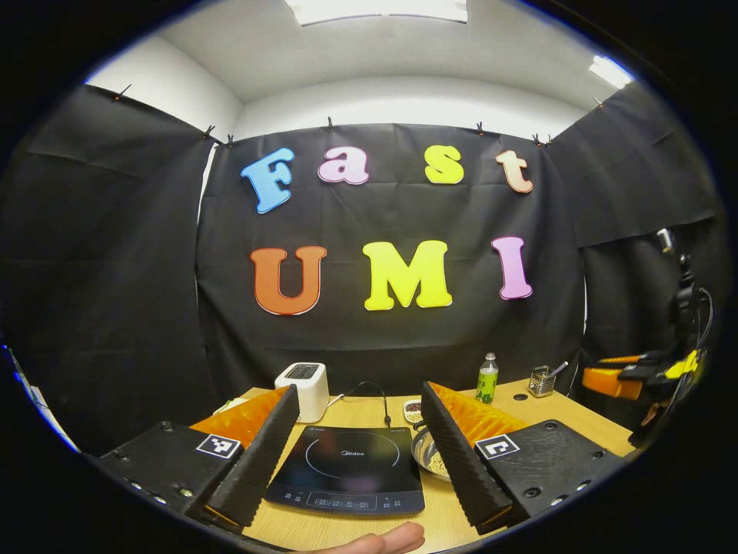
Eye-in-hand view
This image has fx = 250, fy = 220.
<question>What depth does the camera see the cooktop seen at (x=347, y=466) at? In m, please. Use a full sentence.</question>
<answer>The cooktop seen at (x=347, y=466) lies at roughly 0.353 m from the camera.</answer>
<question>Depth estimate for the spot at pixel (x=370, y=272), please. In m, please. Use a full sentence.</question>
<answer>The image puts the spot at pixel (x=370, y=272) at a depth of 0.928 m.</answer>
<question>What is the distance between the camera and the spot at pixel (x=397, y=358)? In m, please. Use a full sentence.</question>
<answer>Along the camera's viewing axis, the spot at pixel (x=397, y=358) is 0.863 m out.</answer>
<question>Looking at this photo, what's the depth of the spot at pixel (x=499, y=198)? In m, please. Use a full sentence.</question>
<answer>The scene depth at the spot at pixel (x=499, y=198) is 0.923 m.</answer>
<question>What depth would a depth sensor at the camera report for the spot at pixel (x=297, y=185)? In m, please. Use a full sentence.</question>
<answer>From the viewpoint of this photo, the spot at pixel (x=297, y=185) is 0.984 m away.</answer>
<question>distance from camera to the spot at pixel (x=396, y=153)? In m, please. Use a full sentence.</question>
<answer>The range from the camera to the spot at pixel (x=396, y=153) is 0.998 m.</answer>
